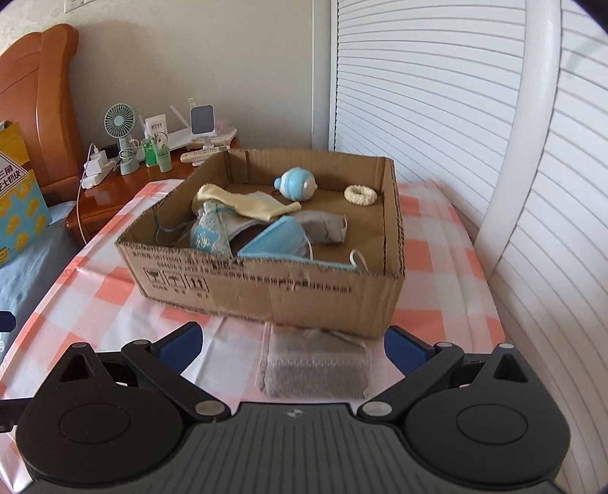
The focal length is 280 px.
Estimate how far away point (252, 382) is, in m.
0.207
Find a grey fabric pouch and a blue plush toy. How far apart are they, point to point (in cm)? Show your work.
Grey fabric pouch: pixel (300, 362), depth ~ 20.3 cm
Blue plush toy: pixel (296, 184), depth ~ 34.8 cm
Difference in the image plane ~ 17.2 cm
Depth difference = 34.8 - 20.3 = 14.5 cm
Total distance = sqrt(difference in the image plane**2 + depth difference**2) = sqrt(17.2**2 + 14.5**2) = 22.5 cm
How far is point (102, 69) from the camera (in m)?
0.595
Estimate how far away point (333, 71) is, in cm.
76.1
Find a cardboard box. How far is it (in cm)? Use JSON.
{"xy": [294, 294], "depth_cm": 20.7}
